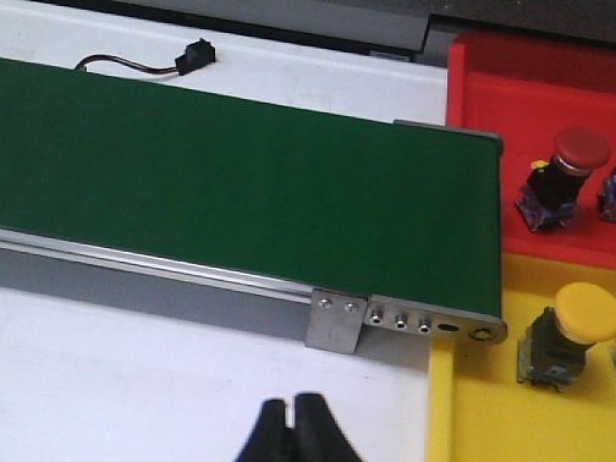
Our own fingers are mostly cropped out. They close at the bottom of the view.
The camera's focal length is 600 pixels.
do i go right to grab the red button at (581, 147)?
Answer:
yes
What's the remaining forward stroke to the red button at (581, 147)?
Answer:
Close to 32.0 centimeters.
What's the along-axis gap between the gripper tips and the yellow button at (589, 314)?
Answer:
About 21.1 centimeters.
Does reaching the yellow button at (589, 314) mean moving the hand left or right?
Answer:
right
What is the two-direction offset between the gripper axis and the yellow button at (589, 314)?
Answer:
You'd move 16.2 centimeters to the right and 6.5 centimeters down.
